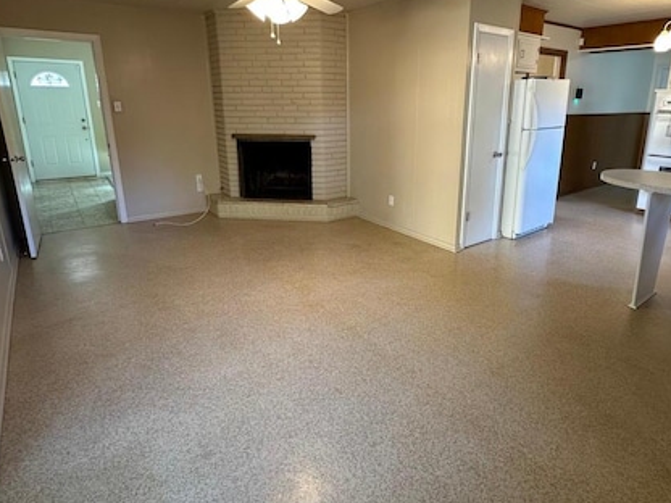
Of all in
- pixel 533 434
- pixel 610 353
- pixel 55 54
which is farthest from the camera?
pixel 55 54

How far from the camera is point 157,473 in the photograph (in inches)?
71.8

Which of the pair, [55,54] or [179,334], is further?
[55,54]

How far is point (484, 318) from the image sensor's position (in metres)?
2.82

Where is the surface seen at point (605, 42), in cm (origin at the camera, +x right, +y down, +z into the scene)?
(354, -274, 497)

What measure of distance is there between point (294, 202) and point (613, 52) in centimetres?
510

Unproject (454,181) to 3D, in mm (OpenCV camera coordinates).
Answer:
(1129, -679, 3824)

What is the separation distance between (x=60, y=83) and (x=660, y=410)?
8.75 metres

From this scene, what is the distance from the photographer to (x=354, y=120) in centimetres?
488

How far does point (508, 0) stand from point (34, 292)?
15.1 ft

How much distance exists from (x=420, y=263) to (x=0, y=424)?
2.88 m

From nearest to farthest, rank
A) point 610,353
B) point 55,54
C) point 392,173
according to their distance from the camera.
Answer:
point 610,353 < point 392,173 < point 55,54

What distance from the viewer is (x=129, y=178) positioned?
494 centimetres

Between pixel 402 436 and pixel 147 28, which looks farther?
pixel 147 28

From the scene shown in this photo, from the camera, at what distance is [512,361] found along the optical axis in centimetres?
237

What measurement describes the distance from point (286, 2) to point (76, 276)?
2.76 meters

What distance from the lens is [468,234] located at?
4077 millimetres

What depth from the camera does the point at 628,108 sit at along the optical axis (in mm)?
6395

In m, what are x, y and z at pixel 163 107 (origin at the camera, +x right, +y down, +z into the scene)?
(-1.97, -1.71, 4.89)

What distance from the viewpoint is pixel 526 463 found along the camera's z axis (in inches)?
69.4

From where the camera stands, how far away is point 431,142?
3949 millimetres

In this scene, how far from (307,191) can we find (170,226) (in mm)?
1621

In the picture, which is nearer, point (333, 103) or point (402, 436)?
point (402, 436)
